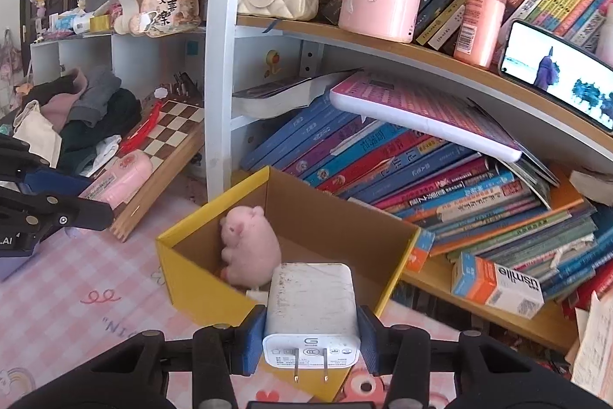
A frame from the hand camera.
> Judging by the image, how wide do you think the pink pig toy is? Give it in centimeters.
7.6 centimetres
> How long is the pink pig toy from one end to the other? Give it in centimeters.
10.8 centimetres
> Which has the larger depth value, the pink pig toy or the white charger?
the pink pig toy
